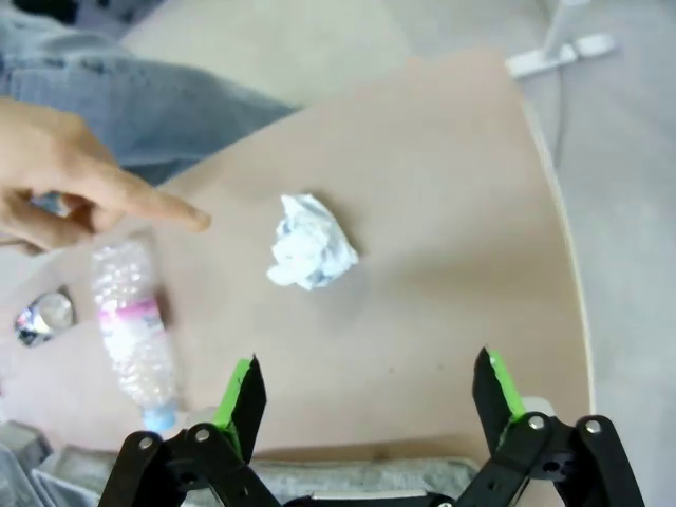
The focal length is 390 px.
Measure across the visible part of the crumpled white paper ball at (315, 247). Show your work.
True size ≈ 5.0 cm
Edge pixels: (308, 289), (324, 206)
Apparent size = sqrt((324 - 308)^2 + (289 - 206)^2) = 85 px
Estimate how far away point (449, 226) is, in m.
0.219
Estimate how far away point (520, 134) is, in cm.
19.6
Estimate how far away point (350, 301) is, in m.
0.249
